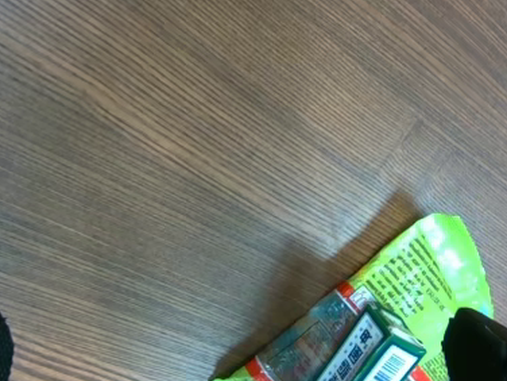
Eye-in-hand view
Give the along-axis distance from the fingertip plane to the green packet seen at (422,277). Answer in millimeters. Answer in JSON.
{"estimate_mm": 145}
